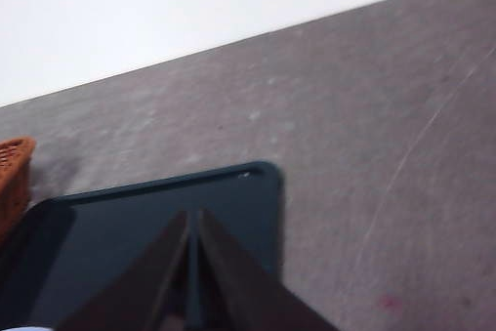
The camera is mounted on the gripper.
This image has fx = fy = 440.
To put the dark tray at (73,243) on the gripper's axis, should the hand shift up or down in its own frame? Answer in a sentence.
Move down.
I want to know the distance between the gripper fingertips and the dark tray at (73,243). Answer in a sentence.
I estimate 30.9 cm.
